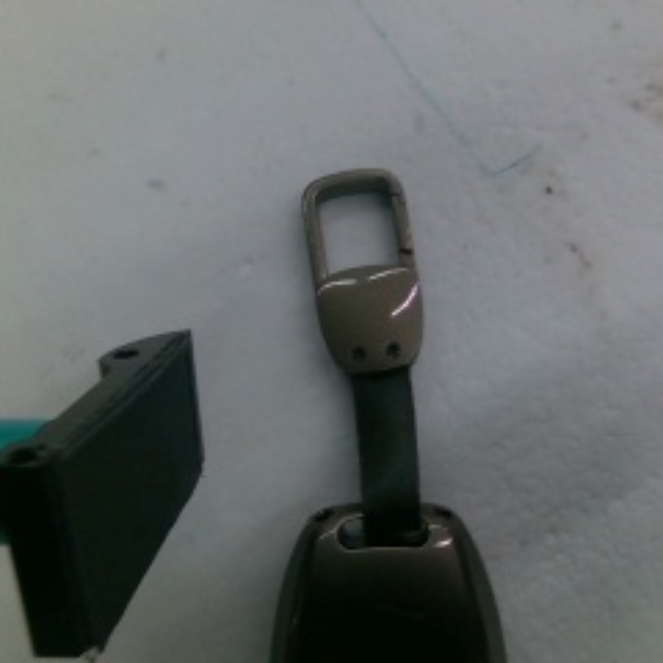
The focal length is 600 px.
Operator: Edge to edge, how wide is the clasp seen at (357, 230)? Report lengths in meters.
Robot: 0.020
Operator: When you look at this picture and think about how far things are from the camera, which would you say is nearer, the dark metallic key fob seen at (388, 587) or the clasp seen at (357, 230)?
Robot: dark metallic key fob
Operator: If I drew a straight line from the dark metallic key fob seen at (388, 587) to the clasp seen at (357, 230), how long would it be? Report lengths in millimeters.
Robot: 71
